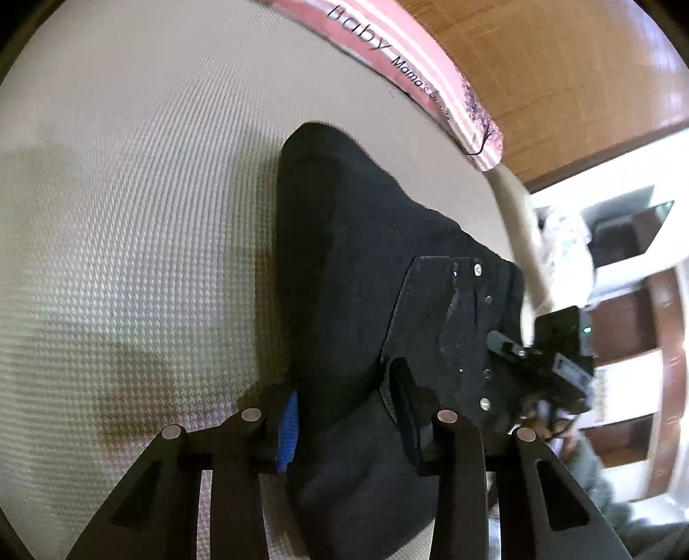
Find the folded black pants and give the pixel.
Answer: (369, 277)
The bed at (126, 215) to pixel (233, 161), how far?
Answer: 6.7 cm
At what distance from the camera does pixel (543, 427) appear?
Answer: 20.3 cm
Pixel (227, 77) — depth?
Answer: 14.0 cm
